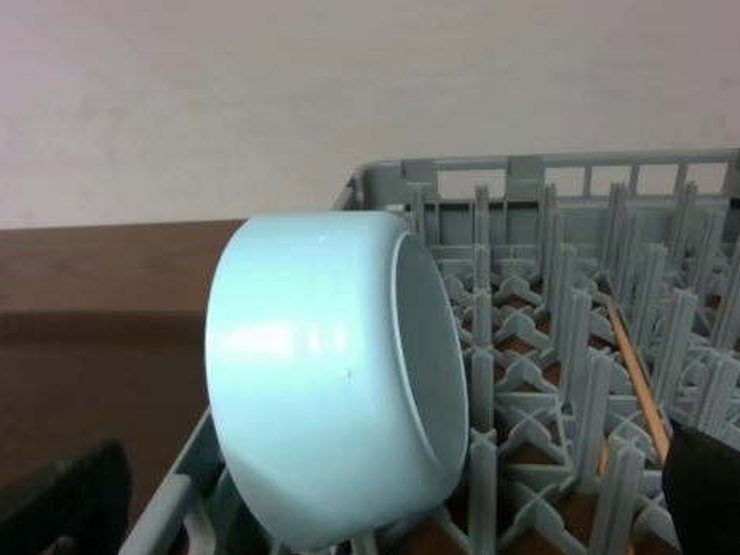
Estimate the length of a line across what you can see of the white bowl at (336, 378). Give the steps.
Physical size ≈ 9.8 cm
Edges: (308, 215), (361, 533)
Apparent size = √((361 - 308)² + (533 - 215)²) = 322 px
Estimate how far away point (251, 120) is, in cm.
58.4
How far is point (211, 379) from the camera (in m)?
0.134
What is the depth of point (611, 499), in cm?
20.3
